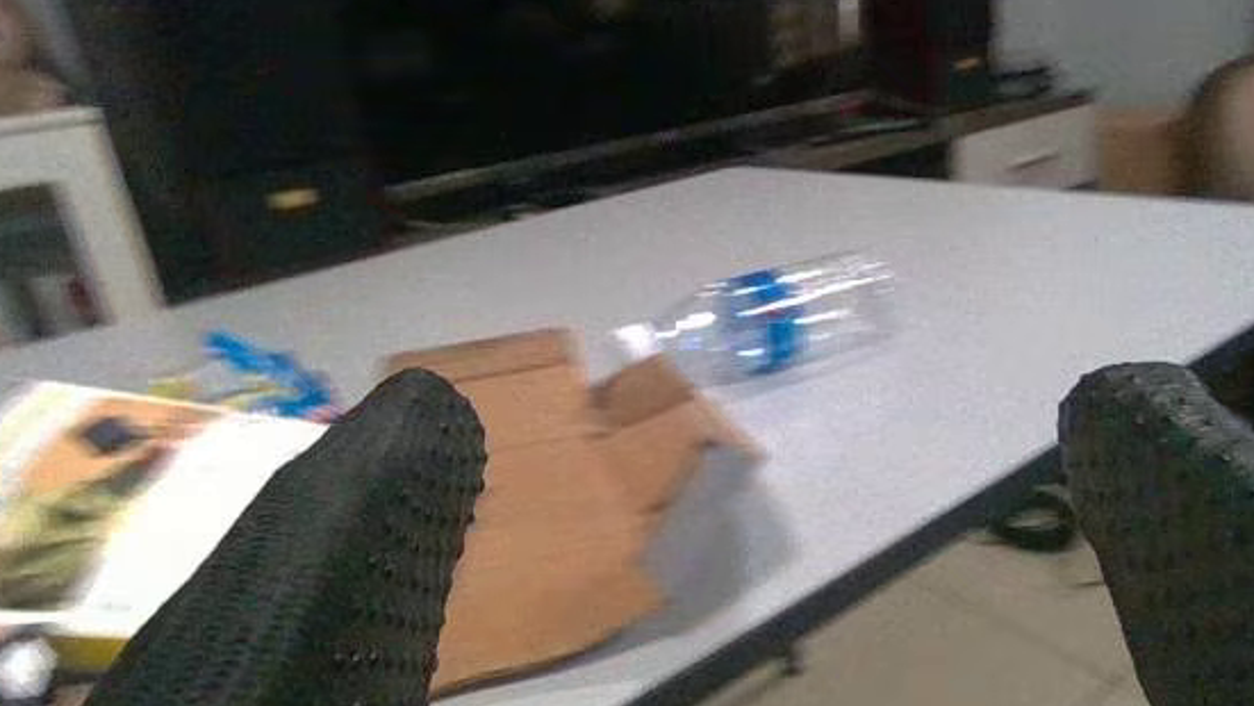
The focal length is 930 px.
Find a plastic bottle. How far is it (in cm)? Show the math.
Position in the image: (777, 317)
Endpoints: (744, 273), (772, 372)
Size in pixels = √((772 − 744)² + (372 − 273)²) = 103 px
True size ≈ 5.4 cm
Distance = focal length × true size / size in pixels = 930 × 5.4 / 103 = 48.8 cm
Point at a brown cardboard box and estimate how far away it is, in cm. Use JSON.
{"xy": [590, 465], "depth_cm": 41.5}
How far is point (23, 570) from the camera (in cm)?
31.3
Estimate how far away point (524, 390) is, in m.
0.47
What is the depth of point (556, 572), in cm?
33.1
